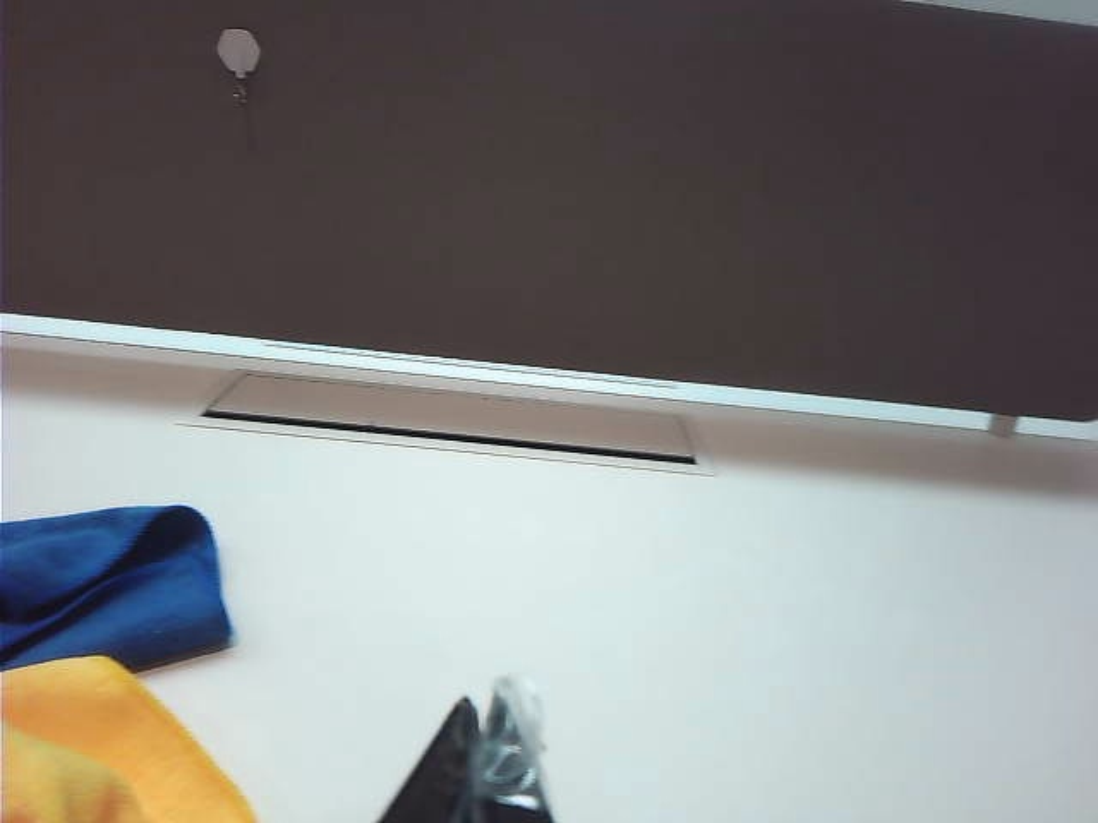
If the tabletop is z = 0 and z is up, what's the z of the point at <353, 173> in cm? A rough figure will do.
about 17cm

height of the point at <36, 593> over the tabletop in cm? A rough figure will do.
about 2cm

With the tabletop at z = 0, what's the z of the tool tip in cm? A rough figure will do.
about 18cm

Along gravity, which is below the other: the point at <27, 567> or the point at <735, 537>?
the point at <735, 537>

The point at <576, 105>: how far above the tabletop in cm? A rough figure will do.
about 24cm

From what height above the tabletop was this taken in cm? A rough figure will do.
about 25cm

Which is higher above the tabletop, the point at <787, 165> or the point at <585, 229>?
the point at <787, 165>

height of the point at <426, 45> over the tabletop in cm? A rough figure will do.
about 27cm

